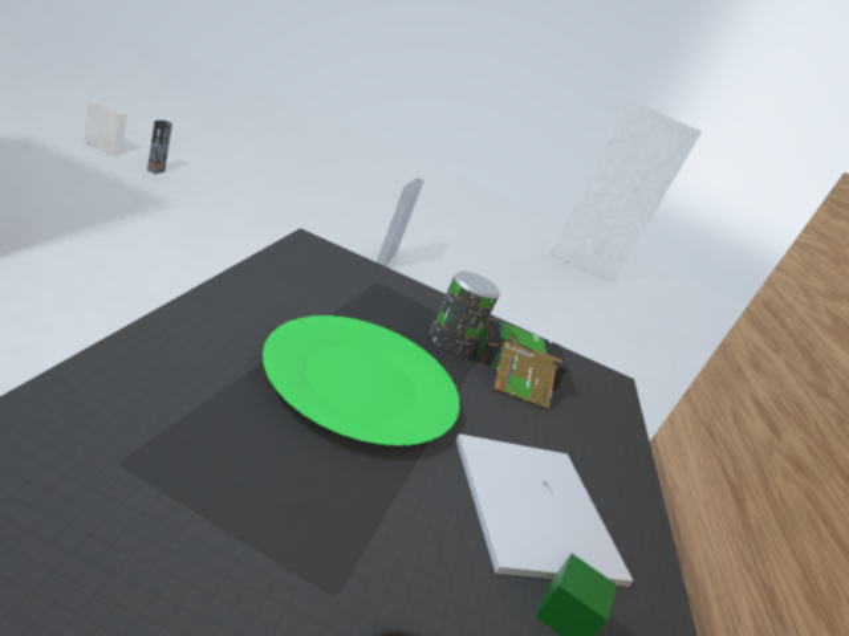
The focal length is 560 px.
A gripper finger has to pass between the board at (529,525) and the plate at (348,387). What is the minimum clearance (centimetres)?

1.4

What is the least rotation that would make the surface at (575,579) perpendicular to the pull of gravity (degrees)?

0

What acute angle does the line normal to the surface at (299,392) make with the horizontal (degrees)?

77

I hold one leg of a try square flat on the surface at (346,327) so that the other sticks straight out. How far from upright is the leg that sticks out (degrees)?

13

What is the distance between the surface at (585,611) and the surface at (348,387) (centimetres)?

34.7

